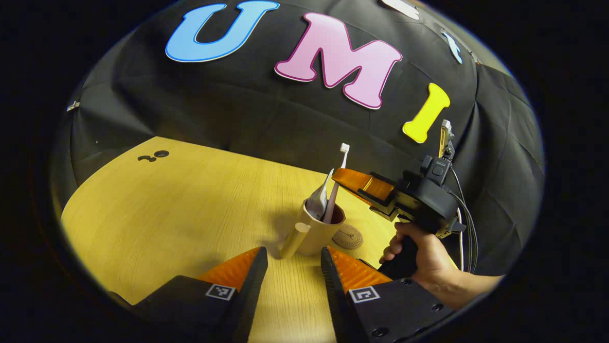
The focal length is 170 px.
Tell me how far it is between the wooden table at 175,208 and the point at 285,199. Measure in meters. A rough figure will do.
Approximately 0.26 m.
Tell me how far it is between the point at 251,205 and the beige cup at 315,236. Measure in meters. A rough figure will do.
Approximately 0.17 m.
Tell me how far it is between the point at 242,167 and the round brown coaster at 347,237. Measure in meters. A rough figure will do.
Approximately 0.36 m.
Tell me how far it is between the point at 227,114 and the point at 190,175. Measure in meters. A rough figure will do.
Approximately 0.24 m.
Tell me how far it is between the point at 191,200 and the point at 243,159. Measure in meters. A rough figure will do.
Approximately 0.27 m.
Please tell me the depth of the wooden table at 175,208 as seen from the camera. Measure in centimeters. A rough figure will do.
24 cm.
